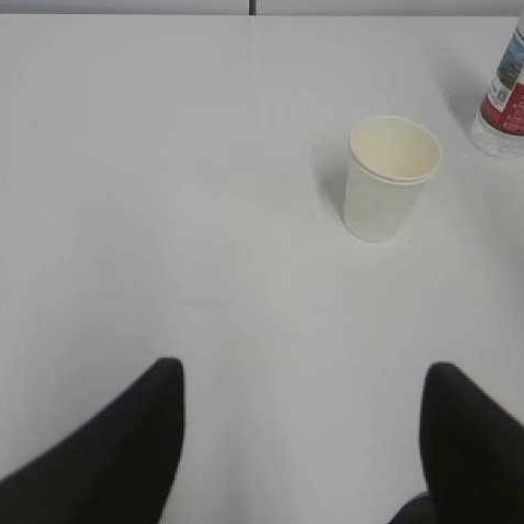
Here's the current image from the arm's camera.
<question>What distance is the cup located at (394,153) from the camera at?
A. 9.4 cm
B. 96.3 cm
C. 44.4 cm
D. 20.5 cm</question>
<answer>C</answer>
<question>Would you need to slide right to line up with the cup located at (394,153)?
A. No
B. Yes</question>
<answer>B</answer>
